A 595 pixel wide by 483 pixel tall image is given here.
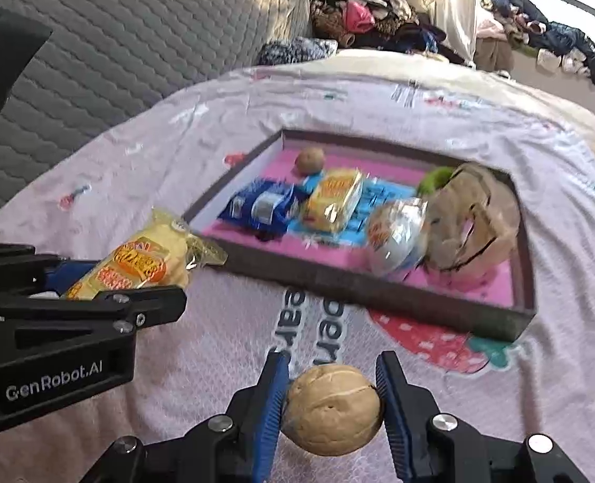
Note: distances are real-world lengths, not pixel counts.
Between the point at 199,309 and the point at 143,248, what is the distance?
0.098 metres

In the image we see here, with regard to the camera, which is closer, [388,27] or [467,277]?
[467,277]

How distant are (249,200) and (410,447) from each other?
265 millimetres

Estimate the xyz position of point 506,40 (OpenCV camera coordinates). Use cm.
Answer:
(150.9, -161.7, 175.3)

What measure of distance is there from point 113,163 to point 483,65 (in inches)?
99.83

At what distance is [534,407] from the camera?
146 mm

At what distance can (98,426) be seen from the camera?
0.156 m

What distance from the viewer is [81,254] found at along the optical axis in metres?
0.285

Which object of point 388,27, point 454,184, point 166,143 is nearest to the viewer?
point 454,184

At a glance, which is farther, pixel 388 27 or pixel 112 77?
pixel 388 27

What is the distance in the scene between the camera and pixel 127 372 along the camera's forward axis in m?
0.083

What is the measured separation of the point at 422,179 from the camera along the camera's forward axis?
333 millimetres

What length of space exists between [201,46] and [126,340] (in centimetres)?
104.6

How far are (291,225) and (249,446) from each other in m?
0.250

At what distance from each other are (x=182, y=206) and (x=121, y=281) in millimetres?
223

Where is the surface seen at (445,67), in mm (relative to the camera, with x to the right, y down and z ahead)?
(602, -766, 1141)

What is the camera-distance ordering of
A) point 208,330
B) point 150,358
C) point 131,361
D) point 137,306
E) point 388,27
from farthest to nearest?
1. point 388,27
2. point 208,330
3. point 150,358
4. point 137,306
5. point 131,361

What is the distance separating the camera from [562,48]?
5.171 ft

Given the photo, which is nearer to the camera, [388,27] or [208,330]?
[208,330]

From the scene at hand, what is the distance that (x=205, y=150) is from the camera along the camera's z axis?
455 millimetres

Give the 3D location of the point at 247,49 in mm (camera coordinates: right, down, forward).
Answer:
(-202, -719, 1054)

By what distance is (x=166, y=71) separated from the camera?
0.774 meters

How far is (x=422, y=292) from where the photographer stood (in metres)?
0.206
